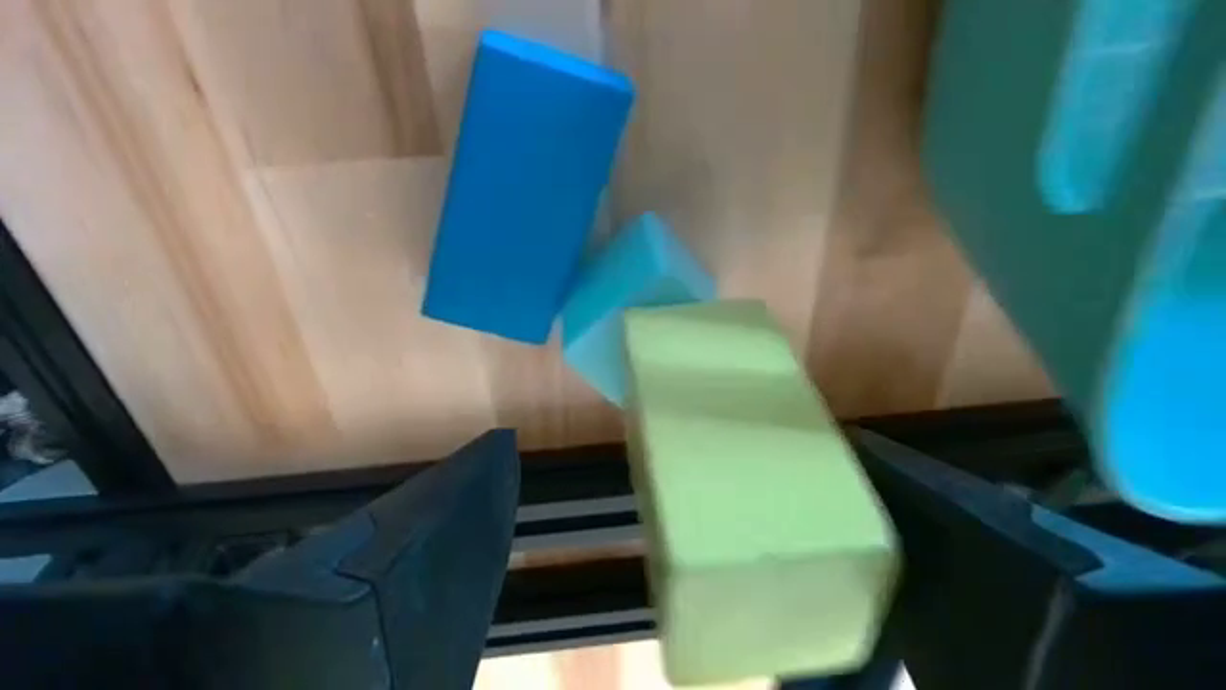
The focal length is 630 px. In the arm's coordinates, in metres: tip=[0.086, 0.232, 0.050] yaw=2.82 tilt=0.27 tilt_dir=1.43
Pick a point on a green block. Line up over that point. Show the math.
Green block: at (755, 487)
Going straight down, the gripper lands at: (686, 452)
Gap right in the picture ≈ 0.007 m
Gap up in the picture ≈ 0.015 m, after correcting for the viewing angle (in raw pixels, the point is below the landing spot)
Picture right, in the arm's axes = (cos(yaw), sin(yaw)) = (cos(2.82), sin(2.82)) = (-0.949, 0.316)
Picture up, in the arm's axes = (-sin(yaw), cos(yaw)) = (-0.316, -0.949)
Move = gap right × picture right + gap up × picture up = 0.007 × (-0.949, 0.316) + 0.015 × (-0.316, -0.949) = (-0.011, -0.012) m
Goal = tip + move = (0.086, 0.232) + (-0.011, -0.012) = (0.075, 0.220) m
Distance to move = √((-0.011)² + (-0.012)²) = 0.016 m
Already lined up (within 0.02 m)? 0.016 < 0.02, so yes
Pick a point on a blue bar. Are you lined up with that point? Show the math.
Blue bar: at (527, 183)
Going straight down, the gripper lands at: (686, 452)
Gap right in the picture ≈ -0.028 m
Gap up in the picture ≈ 0.032 m
Picture right, in the arm's axes = (cos(yaw), sin(yaw)) = (cos(2.82), sin(2.82)) = (-0.949, 0.316)
Picture up, in the arm's axes = (-sin(yaw), cos(yaw)) = (-0.316, -0.949)
Move = gap right × picture right + gap up × picture up = -0.028 × (-0.949, 0.316) + 0.032 × (-0.316, -0.949) = (0.016, -0.039) m
Goal = tip + move = (0.086, 0.232) + (0.016, -0.039) = (0.102, 0.193) m
Distance to move = √(0.016² + (-0.039)²) = 0.042 m
Lined up (within 0.02 m)? 0.042 ≥ 0.02, so no
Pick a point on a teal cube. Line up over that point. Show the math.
Teal cube: at (633, 288)
Going straight down, the gripper lands at: (686, 452)
Gap right in the picture ≈ -0.007 m
Gap up in the picture ≈ 0.014 m
Picture right, in the arm's axes = (cos(yaw), sin(yaw)) = (cos(2.82), sin(2.82)) = (-0.949, 0.316)
Picture up, in the arm's axes = (-sin(yaw), cos(yaw)) = (-0.316, -0.949)
Move = gap right × picture right + gap up × picture up = -0.007 × (-0.949, 0.316) + 0.014 × (-0.316, -0.949) = (0.002, -0.015) m
Goal = tip + move = (0.086, 0.232) + (0.002, -0.015) = (0.088, 0.217) m
Distance to move = √(0.002² + (-0.015)²) = 0.015 m
Already lined up (within 0.02 m)? 0.015 < 0.02, so yes
